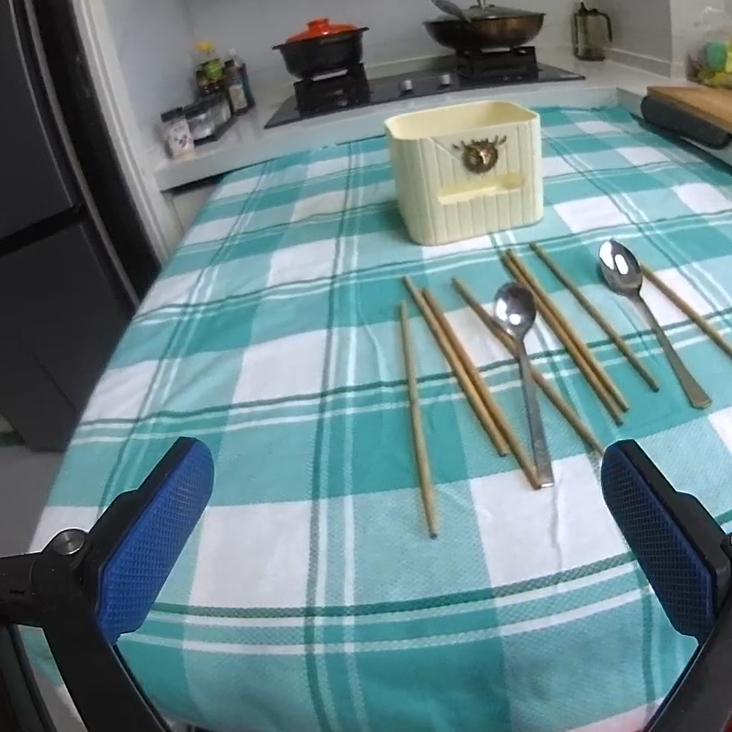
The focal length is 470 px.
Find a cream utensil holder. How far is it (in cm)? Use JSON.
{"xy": [465, 174], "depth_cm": 46.7}
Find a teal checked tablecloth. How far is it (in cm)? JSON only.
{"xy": [273, 340], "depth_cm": 41.6}
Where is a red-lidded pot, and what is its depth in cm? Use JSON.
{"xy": [322, 46], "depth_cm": 97.1}
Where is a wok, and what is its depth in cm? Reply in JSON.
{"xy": [484, 23], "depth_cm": 92.1}
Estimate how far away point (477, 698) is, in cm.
16.0
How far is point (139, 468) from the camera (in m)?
0.31
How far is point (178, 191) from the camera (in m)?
0.91
